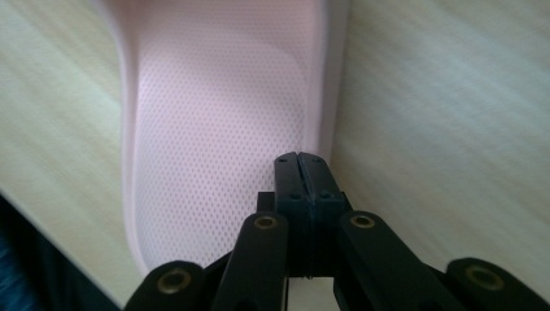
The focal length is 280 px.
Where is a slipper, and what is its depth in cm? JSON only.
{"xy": [230, 62], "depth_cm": 12.5}
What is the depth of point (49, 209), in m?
0.15
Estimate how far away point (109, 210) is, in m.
0.15
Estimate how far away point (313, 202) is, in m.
0.08
